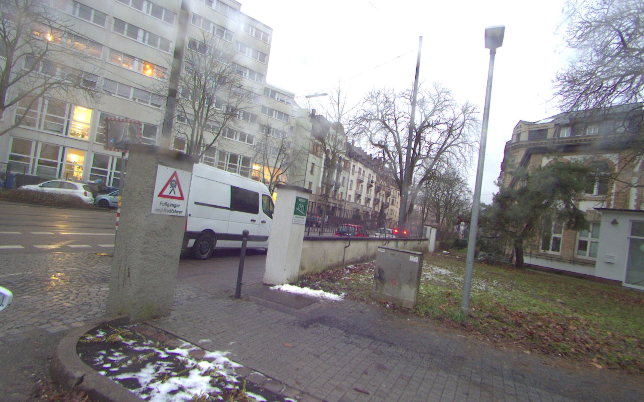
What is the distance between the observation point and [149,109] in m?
32.8

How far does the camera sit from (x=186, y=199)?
3.97 metres

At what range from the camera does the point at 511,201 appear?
59.2ft

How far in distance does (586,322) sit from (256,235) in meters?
8.50

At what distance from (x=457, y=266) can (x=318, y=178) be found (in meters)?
49.8

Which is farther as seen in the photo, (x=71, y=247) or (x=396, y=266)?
(x=71, y=247)

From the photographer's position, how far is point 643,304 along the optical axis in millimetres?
10302

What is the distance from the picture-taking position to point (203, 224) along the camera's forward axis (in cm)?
841

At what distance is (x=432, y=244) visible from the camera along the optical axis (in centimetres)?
2554

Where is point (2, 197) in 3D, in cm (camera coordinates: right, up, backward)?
(-1699, 62, -1752)

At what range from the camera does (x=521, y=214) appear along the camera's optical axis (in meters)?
15.1

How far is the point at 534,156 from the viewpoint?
883 inches

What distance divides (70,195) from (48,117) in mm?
18193

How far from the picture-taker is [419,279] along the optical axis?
5.78m

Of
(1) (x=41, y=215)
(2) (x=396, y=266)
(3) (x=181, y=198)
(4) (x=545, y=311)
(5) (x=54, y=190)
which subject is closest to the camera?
(3) (x=181, y=198)

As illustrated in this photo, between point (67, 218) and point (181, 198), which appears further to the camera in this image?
point (67, 218)

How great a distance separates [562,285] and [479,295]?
22.7 feet

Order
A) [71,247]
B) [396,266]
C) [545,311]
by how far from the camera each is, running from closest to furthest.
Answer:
[396,266]
[545,311]
[71,247]

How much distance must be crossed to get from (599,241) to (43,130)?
41.8m

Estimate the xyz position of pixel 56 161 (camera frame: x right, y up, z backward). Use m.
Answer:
(-23.25, 4.09, -28.82)

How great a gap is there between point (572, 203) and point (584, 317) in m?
12.9

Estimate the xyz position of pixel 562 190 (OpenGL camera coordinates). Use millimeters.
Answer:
(10583, 829, -14614)

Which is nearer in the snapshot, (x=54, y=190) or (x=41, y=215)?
(x=41, y=215)
